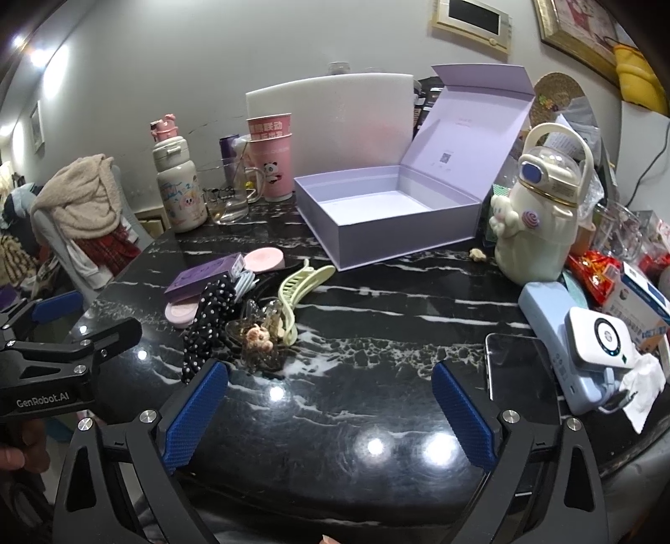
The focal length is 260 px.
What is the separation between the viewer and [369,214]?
0.407 m

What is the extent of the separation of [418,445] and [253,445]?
0.114m

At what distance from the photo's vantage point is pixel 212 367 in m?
0.099

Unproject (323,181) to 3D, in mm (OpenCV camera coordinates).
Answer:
(-12, -191, 445)

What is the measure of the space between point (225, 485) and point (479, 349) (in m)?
0.230

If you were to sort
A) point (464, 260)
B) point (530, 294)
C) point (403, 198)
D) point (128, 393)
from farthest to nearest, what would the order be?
point (403, 198), point (464, 260), point (530, 294), point (128, 393)

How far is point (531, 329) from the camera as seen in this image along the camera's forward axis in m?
0.204

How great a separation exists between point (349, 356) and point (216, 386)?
0.128 m

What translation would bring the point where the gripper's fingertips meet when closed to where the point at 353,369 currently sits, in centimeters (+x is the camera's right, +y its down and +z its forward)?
(1.7, 3.0, 6.8)

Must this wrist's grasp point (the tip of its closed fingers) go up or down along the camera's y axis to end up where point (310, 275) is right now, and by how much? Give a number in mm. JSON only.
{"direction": "up", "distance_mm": 47}

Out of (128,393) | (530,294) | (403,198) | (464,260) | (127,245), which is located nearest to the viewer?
(128,393)

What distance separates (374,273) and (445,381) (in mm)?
205

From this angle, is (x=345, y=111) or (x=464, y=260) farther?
(x=345, y=111)

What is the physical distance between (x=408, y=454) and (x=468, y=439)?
0.298ft

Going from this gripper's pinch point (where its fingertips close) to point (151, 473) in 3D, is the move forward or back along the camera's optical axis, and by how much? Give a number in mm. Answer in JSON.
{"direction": "back", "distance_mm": 89}

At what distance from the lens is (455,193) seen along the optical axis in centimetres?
35.3

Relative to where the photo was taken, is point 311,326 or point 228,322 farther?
point 311,326

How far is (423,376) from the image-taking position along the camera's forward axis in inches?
7.31

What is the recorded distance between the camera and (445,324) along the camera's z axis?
22.4 cm

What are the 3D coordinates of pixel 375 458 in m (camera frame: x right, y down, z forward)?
(0.030, 0.113, 0.140)

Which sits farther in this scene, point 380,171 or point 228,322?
point 380,171

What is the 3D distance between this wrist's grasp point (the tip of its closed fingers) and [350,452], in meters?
0.077

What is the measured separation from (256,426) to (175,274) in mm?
261

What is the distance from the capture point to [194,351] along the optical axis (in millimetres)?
183

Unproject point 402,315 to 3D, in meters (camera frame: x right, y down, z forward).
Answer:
(0.068, 0.028, 0.238)

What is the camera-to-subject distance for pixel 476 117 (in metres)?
0.316

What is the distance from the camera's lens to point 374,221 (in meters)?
0.273
